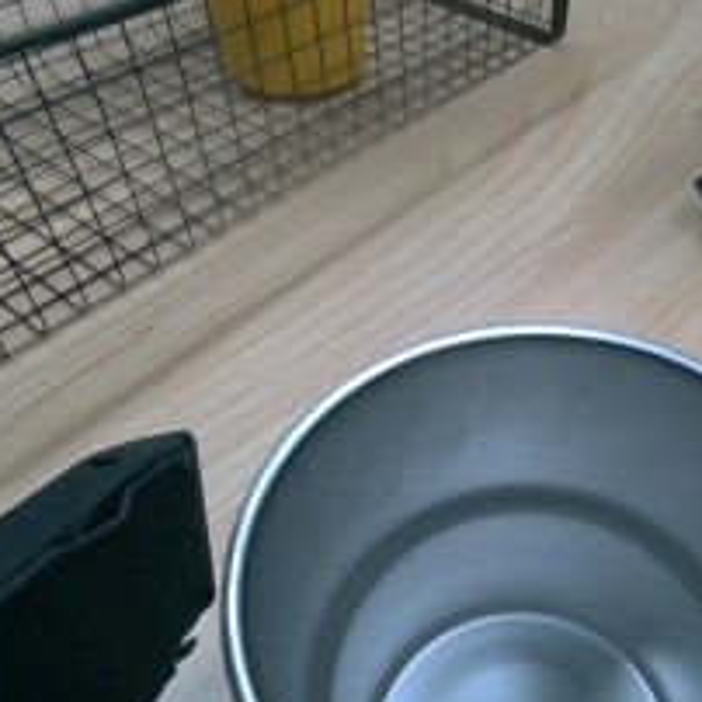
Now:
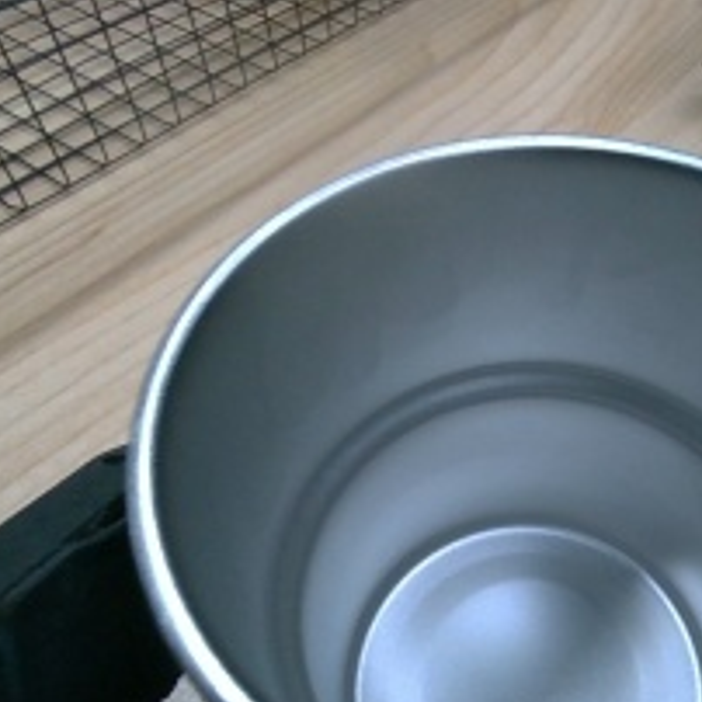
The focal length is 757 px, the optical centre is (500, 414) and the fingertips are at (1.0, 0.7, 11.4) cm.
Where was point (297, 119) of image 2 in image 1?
[328, 224]
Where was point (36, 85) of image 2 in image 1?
[93, 192]
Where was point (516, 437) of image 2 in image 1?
[514, 543]
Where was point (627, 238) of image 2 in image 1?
[604, 400]
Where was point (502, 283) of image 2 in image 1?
[503, 430]
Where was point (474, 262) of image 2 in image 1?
[481, 415]
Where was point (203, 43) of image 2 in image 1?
[244, 149]
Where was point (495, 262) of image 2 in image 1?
[497, 415]
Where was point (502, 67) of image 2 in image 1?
[513, 176]
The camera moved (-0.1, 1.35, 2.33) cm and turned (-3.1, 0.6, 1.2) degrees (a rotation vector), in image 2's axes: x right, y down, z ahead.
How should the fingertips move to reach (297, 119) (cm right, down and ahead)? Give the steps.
Same point in image 1: (328, 224)
Lens distortion: small
Without the rotation = (328, 224) rotated by (3.1, -0.6, -1.2) degrees = (313, 183)
Shift in y = 183 - 119 = 64 px
Pixels from centre = 183 - 414 = -231 px
Depth = (focal length · move down - pixels from centre · move ahead) / shift = (757 · 1.35 - (-231) · 2.33) / 64 = (1021.95 - (-538.23)) / 64 = 1560.18 / 64 = 24.4 cm
Right of the camera = (x - centre x) · depth / focal length = (297 - 500) · 24.4 / 757 = -6.5 cm
Down from the camera = (y - centre y) · depth / focal length = (119 - 414) · 24.4 / 757 = -9.5 cm
Offset = (right, down, depth) - fingertips = (-6.5, -9.5, 24.4) - (1.0, 0.7, 11.4) = (-7.5, -10.2, 13.0) cm
Would closing now pinch that exact spot? no
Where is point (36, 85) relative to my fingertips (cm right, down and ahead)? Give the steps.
Same point in image 1: (93, 192)
Lens distortion: small
Without the rotation = (93, 192) rotated by (3.1, -0.6, -1.2) degrees = (70, 154)
Shift in y = 154 - 85 = 69 px
Pixels from centre = 154 - 414 = -260 px
Depth = (focal length · move down - pixels from centre · move ahead) / shift = (757 · 1.35 - (-260) · 2.33) / 69 = (1021.95 - (-605.8)) / 69 = 1627.75 / 69 = 23.6 cm
Right of the camera ≈ -14.7 cm
Down from the camera ≈ -10.4 cm
Offset = (right, down, depth) - fingertips = (-14.7, -10.4, 23.6) - (1.0, 0.7, 11.4) = (-15.7, -11.1, 12.2) cm
Would closing now pinch that exact spot? no
